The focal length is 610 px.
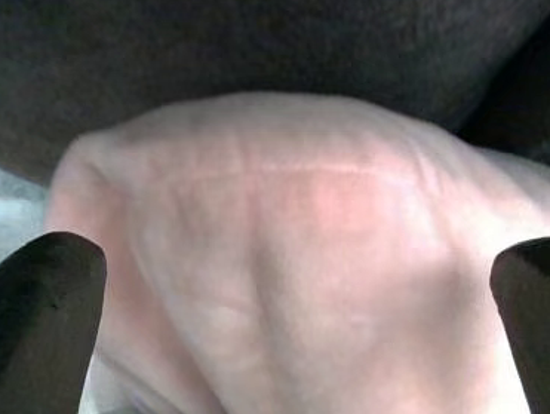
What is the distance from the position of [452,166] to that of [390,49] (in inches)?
1.46

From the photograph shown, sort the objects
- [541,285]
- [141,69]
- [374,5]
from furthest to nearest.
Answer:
[141,69]
[374,5]
[541,285]

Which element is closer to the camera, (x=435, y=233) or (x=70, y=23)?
(x=435, y=233)

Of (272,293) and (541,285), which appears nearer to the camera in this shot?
(541,285)

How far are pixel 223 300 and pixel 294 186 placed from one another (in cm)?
2.8

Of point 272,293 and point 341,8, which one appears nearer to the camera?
point 272,293

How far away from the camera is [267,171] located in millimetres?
121

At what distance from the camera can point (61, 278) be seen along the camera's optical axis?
0.271 ft

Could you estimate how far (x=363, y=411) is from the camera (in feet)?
0.422

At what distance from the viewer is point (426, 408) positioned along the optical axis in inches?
5.17

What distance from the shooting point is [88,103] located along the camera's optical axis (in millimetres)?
193

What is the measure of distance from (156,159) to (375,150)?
4.7 centimetres

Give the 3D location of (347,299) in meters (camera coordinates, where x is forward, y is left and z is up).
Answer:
(0.120, -0.014, -0.018)

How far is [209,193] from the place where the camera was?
0.402 feet

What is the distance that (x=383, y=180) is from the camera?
0.124 metres

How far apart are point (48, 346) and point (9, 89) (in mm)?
137

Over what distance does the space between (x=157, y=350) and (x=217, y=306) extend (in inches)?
1.57

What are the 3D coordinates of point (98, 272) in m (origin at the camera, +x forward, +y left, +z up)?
(0.098, 0.029, -0.011)

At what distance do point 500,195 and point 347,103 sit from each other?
0.045 meters

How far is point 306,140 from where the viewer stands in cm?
12.6

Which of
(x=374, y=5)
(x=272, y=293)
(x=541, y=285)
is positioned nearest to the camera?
(x=541, y=285)

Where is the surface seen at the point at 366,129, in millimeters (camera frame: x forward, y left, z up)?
(132, -20, 17)

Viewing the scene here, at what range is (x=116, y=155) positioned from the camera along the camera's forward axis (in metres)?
0.134
